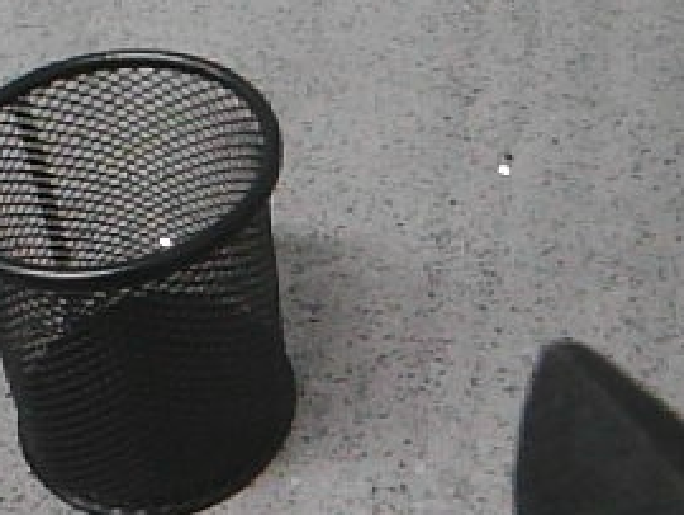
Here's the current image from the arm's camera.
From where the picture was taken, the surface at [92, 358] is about 301 millimetres away.
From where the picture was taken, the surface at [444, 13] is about 514 millimetres away.
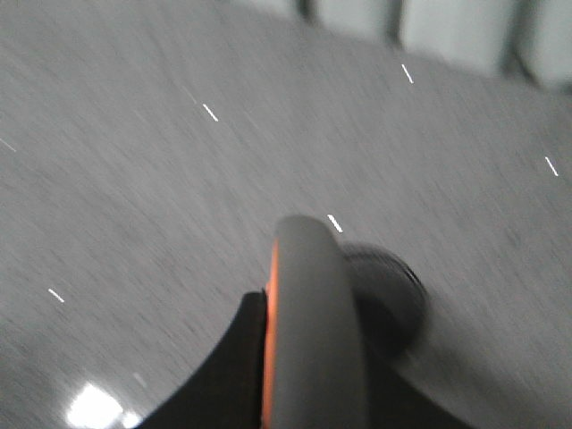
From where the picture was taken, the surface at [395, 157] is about 473 millimetres away.
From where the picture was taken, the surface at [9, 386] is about 382 millimetres away.
